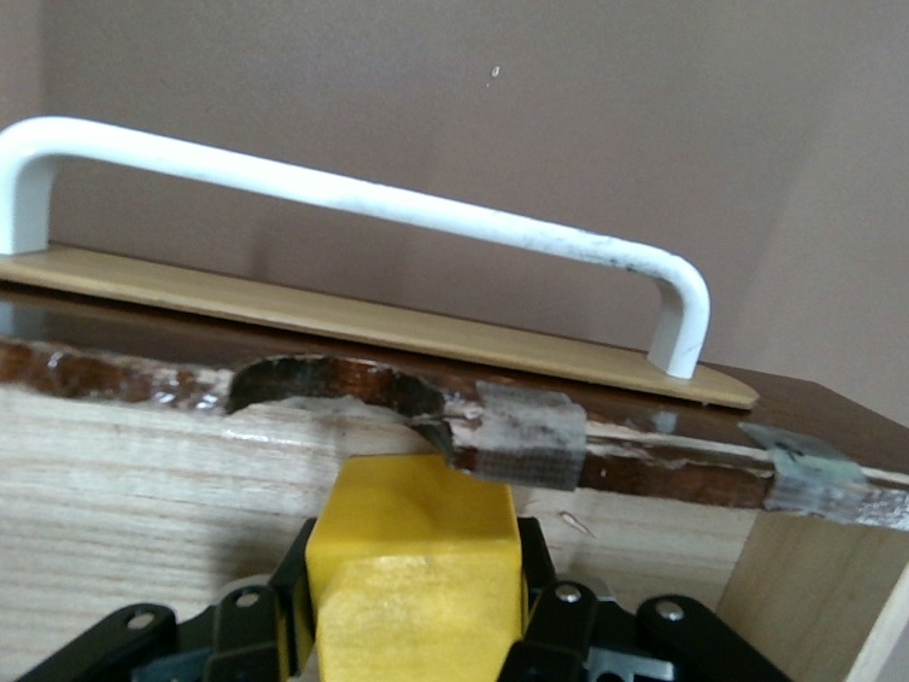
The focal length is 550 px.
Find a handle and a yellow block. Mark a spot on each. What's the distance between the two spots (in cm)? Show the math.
Handle: pixel (36, 142), depth ≈ 10.7 cm
Yellow block: pixel (415, 543), depth ≈ 12.5 cm
Gap in the image plane ≈ 11.2 cm
Depth gap = 12.5 − 10.7 = 1.8 cm
Total distance = √(gap in the image plane² + depth gap²) = √(11.2² + 1.8²) = 11.3 cm
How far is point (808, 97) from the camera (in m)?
0.268
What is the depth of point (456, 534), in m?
0.127
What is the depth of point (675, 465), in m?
0.101
